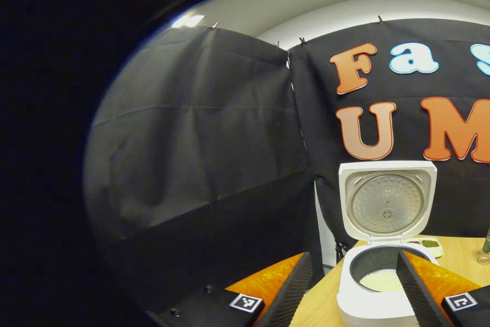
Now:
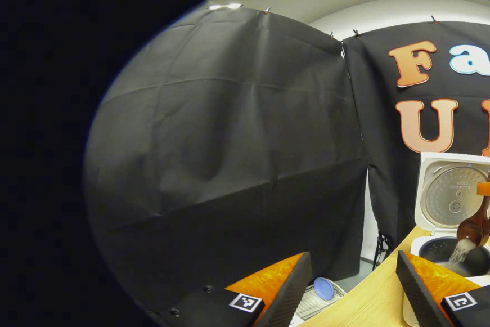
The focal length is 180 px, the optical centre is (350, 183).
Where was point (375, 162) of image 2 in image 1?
[321, 172]
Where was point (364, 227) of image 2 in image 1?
[320, 236]
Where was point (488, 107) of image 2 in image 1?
[428, 106]
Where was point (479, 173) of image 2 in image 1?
[405, 179]
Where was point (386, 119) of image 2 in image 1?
[328, 127]
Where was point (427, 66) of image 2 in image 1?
[367, 69]
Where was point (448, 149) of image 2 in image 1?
[388, 153]
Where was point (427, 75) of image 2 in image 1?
[366, 79]
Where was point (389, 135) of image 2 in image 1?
[332, 143]
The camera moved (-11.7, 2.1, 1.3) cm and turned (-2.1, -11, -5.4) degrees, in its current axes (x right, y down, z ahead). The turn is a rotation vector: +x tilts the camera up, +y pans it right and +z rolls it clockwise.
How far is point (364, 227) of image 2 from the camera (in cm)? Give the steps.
In image 1: (320, 236)
Lens distortion: too large to triangulate
Depth ≈ 132.4 cm
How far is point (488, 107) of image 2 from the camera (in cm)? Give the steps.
In image 1: (428, 106)
Lens distortion: too large to triangulate
Depth ≈ 55.9 cm
